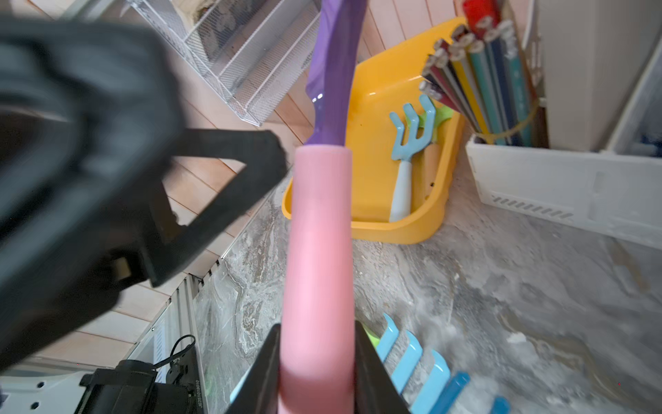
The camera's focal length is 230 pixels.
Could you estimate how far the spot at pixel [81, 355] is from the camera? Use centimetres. ~52.9 cm.
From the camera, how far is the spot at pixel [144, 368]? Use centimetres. ~30.3 cm.
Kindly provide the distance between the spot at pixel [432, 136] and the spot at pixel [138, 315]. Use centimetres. ~74.2 cm.
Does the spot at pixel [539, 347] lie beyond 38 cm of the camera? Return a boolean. False
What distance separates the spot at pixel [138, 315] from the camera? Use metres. ~0.570 m.
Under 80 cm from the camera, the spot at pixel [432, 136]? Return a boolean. True
